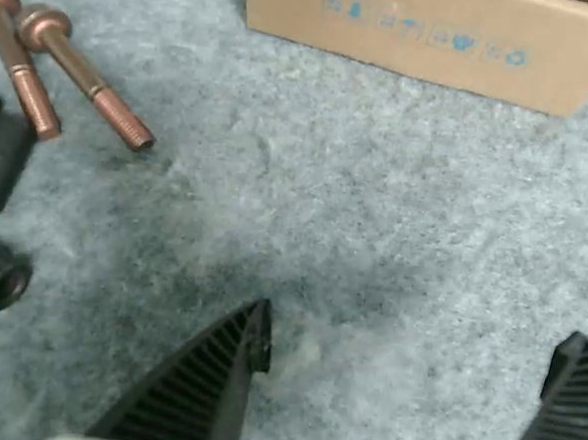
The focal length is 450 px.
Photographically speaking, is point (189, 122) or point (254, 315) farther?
point (189, 122)

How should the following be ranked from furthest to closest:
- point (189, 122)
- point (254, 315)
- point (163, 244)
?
1. point (189, 122)
2. point (163, 244)
3. point (254, 315)

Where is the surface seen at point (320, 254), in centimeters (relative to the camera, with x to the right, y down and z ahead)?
(1.0, 1.3, 16.7)

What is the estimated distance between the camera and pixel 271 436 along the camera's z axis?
0.470 feet

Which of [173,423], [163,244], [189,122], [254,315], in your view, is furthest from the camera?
[189,122]

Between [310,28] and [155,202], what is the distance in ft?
0.325

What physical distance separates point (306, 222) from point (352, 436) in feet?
0.247

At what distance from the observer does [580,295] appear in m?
0.170

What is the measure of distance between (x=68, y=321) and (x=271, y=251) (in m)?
0.071

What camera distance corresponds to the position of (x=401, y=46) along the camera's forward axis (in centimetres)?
19.0

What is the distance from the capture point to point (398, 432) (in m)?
0.147

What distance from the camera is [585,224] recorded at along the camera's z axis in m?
0.183

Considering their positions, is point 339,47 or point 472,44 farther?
point 339,47

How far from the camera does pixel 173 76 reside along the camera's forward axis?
193mm

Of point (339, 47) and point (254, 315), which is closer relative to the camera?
point (254, 315)

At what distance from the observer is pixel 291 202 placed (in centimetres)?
17.5

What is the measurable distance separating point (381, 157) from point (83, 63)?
124mm

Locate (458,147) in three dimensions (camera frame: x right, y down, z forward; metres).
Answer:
(0.070, -0.031, 0.192)

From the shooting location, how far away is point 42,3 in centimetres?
18.6

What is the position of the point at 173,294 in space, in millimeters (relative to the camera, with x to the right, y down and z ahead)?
(-42, 26, 157)

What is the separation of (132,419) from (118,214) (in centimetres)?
9.9

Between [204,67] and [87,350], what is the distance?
12.1 centimetres

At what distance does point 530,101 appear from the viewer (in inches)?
7.83
